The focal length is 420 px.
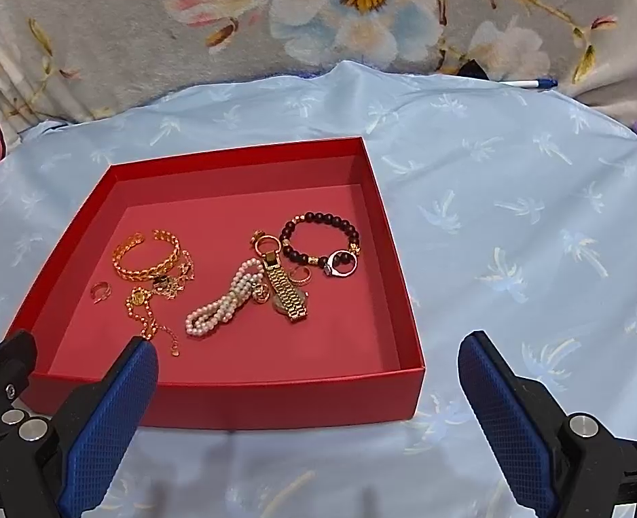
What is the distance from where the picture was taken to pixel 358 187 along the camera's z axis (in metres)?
0.383

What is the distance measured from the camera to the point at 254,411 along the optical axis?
0.651 feet

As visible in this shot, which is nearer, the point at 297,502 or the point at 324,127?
the point at 297,502

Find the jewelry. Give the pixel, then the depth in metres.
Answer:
(238, 296), 0.276 metres

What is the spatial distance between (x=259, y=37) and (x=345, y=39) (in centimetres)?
11.6

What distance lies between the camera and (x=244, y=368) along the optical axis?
248 millimetres

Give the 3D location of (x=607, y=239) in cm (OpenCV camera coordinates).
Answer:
(25.4, -1.2, 30.7)

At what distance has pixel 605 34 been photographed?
0.425 meters

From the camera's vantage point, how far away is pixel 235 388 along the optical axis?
0.184 metres

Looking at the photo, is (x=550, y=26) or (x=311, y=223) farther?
(x=550, y=26)

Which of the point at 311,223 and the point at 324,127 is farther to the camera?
the point at 324,127

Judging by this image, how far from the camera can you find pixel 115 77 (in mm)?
539

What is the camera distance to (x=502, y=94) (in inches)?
17.63

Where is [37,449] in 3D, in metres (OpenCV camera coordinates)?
(-0.054, 0.038, 0.062)

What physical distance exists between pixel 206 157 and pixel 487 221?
10.05 inches

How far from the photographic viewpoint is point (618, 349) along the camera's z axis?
0.730 feet

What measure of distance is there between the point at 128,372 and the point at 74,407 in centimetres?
1.8

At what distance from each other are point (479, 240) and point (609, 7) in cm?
42.4

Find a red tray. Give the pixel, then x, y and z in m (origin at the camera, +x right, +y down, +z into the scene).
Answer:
(240,402), at (-0.037, 0.069, 0.192)
